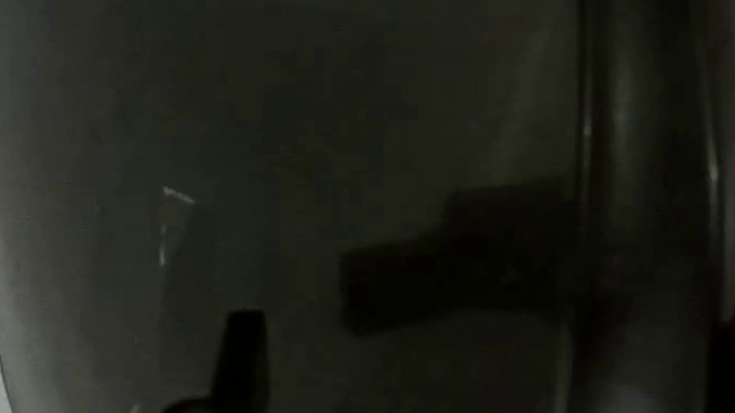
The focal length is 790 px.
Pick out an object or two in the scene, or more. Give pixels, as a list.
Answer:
- rounded strip [646, 201]

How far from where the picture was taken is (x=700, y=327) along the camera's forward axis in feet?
0.461

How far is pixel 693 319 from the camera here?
0.460 ft

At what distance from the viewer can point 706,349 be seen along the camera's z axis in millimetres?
141

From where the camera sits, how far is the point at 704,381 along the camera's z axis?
0.467 feet
